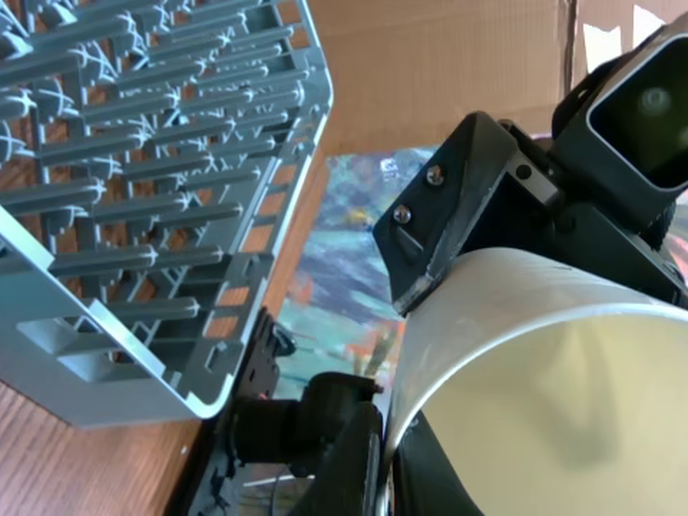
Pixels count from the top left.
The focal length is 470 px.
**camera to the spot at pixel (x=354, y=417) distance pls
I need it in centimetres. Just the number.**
8.4

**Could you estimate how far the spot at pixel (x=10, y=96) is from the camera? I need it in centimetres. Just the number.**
23.1

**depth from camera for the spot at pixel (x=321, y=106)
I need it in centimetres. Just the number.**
62.9

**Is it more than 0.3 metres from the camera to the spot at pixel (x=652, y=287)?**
No.

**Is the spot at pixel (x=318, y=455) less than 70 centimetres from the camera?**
Yes.

